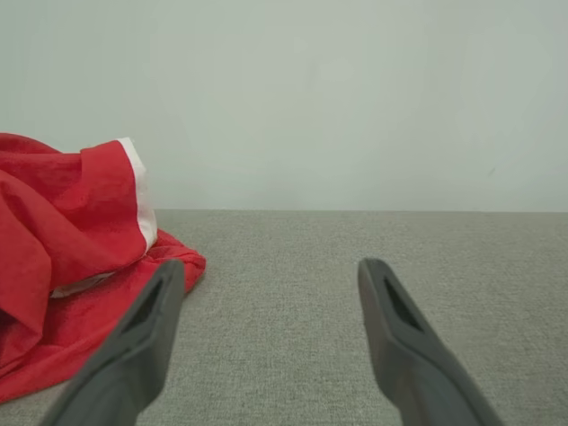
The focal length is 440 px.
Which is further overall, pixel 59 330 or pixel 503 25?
pixel 503 25

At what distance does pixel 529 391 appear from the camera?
8.75 inches

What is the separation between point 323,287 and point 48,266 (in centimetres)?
17.6

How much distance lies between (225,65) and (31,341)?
43.4cm

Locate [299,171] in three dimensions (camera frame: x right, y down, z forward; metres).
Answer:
(0.021, -0.056, 0.614)

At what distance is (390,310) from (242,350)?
17.9 cm

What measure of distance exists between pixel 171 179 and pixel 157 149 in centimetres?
4.4

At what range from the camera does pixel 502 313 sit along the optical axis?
0.921 feet

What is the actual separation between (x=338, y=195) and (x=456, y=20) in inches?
9.97

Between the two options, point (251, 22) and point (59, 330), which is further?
point (251, 22)

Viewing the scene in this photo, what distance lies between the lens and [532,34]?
55.5 centimetres

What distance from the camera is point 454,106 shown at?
58.4cm

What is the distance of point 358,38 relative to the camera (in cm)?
55.9

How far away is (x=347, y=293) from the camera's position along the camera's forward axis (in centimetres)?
30.1

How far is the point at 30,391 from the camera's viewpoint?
0.716ft

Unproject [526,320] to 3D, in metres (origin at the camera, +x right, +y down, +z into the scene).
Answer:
(0.153, 0.068, 0.274)

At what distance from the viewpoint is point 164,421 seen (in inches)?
8.12

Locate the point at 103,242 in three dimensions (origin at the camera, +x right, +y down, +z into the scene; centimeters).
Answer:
(-11.8, 1.9, 28.1)

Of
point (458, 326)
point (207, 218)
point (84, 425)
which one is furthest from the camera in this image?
point (207, 218)

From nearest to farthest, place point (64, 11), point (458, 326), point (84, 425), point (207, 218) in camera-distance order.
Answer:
point (84, 425), point (458, 326), point (207, 218), point (64, 11)

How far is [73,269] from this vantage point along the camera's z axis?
0.826 ft

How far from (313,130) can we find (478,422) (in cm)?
55.0
